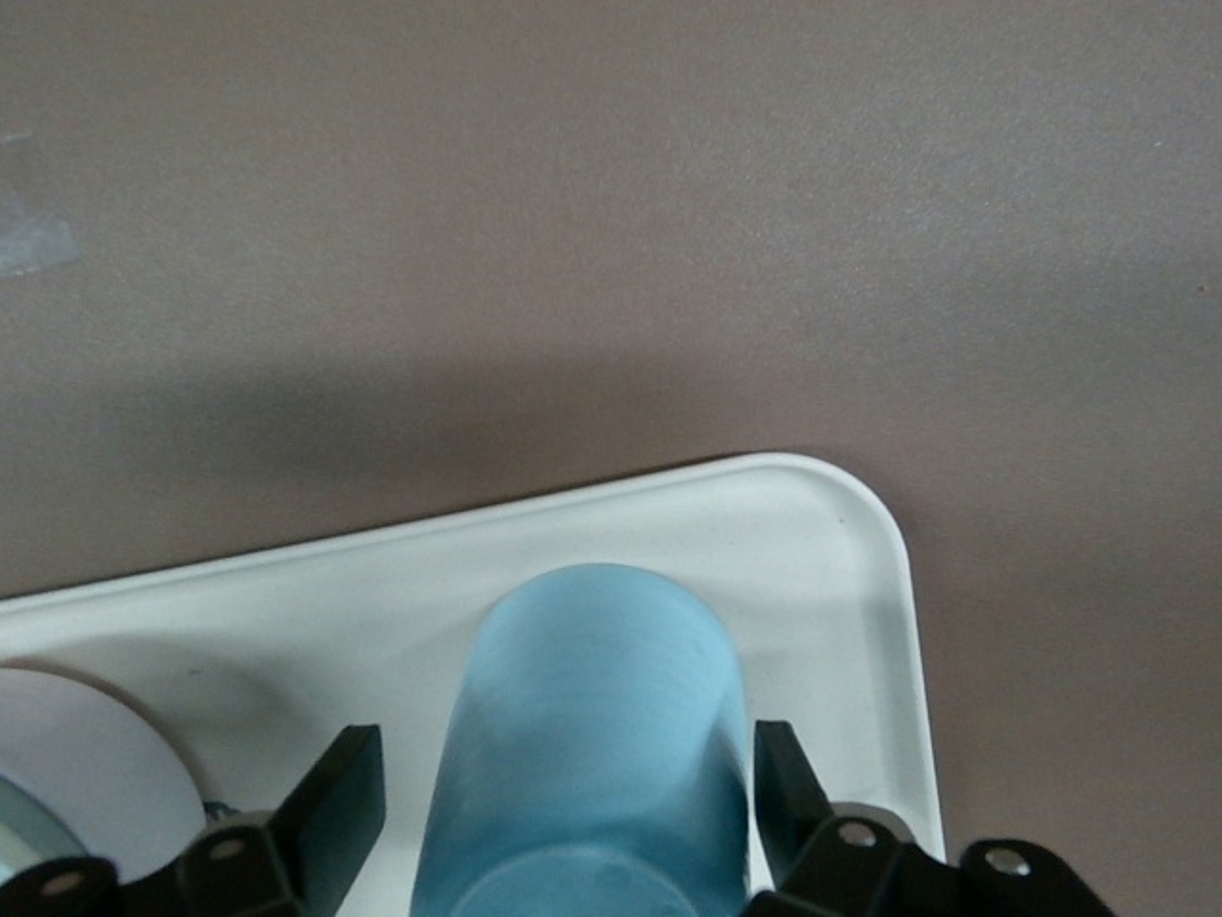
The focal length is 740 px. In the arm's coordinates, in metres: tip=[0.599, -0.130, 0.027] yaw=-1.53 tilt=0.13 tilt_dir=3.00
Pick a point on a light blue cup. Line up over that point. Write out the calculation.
Light blue cup: at (602, 734)
Where the gripper would land: (581, 673)
Offset right in the image ≈ 0.009 m
Offset up in the image ≈ 0.027 m, ignoring height (the point only appears below the landing spot because of the viewpoint)
Image right, in the arm's axes = (cos(yaw), sin(yaw)) = (cos(-1.53), sin(-1.53)) = (0.041, -0.999)
Image up, in the arm's axes = (-sin(yaw), cos(yaw)) = (0.999, 0.041)
Move = offset right × image right + offset up × image up = 0.009 × (0.041, -0.999) + 0.027 × (0.999, 0.041) = (0.027, -0.008) m
Target = tip + move = (0.599, -0.130) + (0.027, -0.008) = (0.626, -0.138) m
Distance to move = √(0.027² + (-0.008)²) = 0.028 m
Lined up before the move (within 0.02 m)? 0.028 ≥ 0.02, so no
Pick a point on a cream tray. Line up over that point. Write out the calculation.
Cream tray: at (839, 554)
Where the gripper would land: (581, 673)
Offset right in the image ≈ 0.066 m
Offset up in the image ≈ 0.033 m
Image right, in the arm's axes = (cos(yaw), sin(yaw)) = (cos(-1.53), sin(-1.53)) = (0.041, -0.999)
Image up, in the arm's axes = (-sin(yaw), cos(yaw)) = (0.999, 0.041)
Move = offset right × image right + offset up × image up = 0.066 × (0.041, -0.999) + 0.033 × (0.999, 0.041) = (0.036, -0.065) m
Target = tip + move = (0.599, -0.130) + (0.036, -0.065) = (0.635, -0.195) m
Distance to move = √(0.036² + (-0.065)²) = 0.074 m
Lined up before the move (within 0.02 m)? 0.074 ≥ 0.02, so no
